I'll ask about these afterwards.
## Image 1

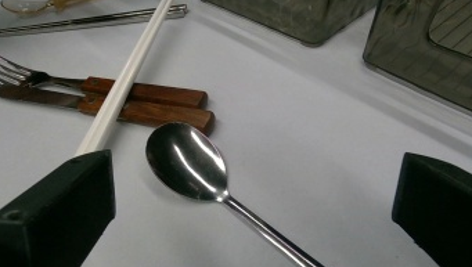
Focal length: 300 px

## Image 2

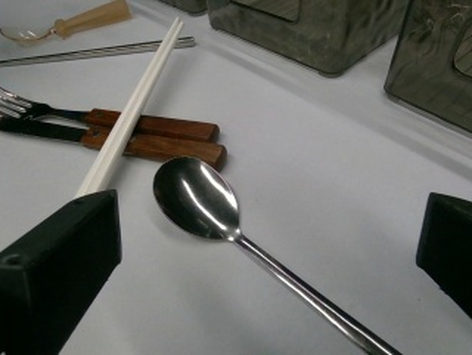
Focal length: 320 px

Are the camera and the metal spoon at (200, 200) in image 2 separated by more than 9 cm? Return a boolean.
true

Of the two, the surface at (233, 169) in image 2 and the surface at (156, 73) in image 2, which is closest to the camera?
the surface at (233, 169) in image 2

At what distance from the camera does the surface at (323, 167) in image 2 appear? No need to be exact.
18 cm

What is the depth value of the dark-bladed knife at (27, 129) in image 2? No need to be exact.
22 cm

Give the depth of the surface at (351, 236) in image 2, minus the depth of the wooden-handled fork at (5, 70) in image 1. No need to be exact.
-10 cm

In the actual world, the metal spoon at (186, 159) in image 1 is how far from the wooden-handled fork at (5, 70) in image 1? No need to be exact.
21 cm

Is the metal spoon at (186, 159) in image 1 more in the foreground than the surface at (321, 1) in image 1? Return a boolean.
true

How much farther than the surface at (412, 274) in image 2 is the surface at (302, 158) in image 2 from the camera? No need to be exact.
5 cm

